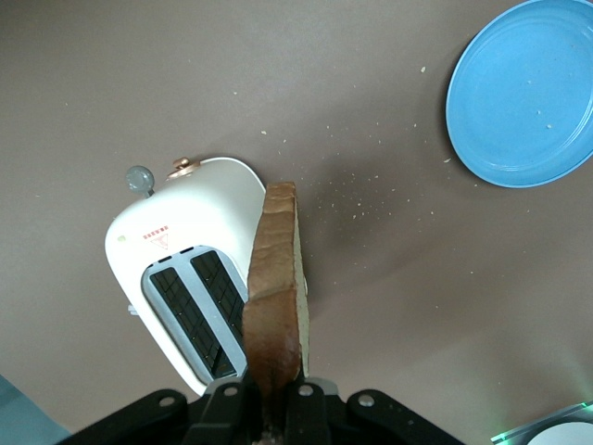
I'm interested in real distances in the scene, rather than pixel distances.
**Question:** How far do you reckon pixel (428, 204) is from pixel (576, 168)?
**Answer:** 187 millimeters

**Question:** How far do you reckon pixel (567, 272) is from pixel (453, 158)?
**Answer:** 239 millimeters

**Question:** How far do you reckon pixel (553, 149) is from pixel (432, 95)?
**Answer:** 165 millimeters

**Question:** What distance separates pixel (567, 272) from the camera?
**Answer:** 493 millimeters

